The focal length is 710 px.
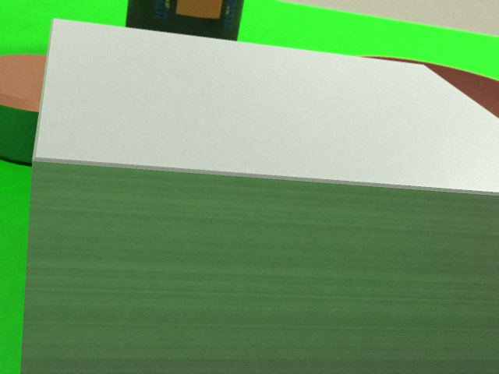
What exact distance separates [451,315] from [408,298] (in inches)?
0.75

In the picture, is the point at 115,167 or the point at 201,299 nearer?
the point at 115,167

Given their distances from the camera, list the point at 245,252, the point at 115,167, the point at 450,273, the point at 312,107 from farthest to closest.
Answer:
the point at 312,107, the point at 450,273, the point at 245,252, the point at 115,167

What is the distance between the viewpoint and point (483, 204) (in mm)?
219

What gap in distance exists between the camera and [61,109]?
0.708ft

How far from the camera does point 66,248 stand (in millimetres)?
196

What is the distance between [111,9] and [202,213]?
53.5 centimetres

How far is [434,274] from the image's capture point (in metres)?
0.23

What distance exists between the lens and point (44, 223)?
19.1 cm

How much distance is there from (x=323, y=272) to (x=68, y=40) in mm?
143

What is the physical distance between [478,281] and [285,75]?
4.56 inches

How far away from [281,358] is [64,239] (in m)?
0.08

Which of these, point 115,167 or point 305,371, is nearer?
point 115,167

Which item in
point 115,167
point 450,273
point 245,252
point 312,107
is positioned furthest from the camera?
point 312,107

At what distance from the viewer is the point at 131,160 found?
19.2 centimetres

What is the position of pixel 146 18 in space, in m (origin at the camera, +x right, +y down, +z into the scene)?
(-0.074, -0.123, 0.519)

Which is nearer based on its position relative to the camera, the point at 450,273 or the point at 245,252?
the point at 245,252

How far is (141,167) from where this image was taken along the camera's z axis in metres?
0.19

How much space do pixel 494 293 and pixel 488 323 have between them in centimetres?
1.3

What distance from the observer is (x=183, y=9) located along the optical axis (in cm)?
50.8

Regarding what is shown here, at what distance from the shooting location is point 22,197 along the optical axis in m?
0.33

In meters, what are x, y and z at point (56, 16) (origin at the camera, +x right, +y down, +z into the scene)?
(-0.170, -0.150, 0.628)

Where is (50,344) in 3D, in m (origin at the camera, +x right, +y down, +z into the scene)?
(-0.058, 0.046, 0.209)
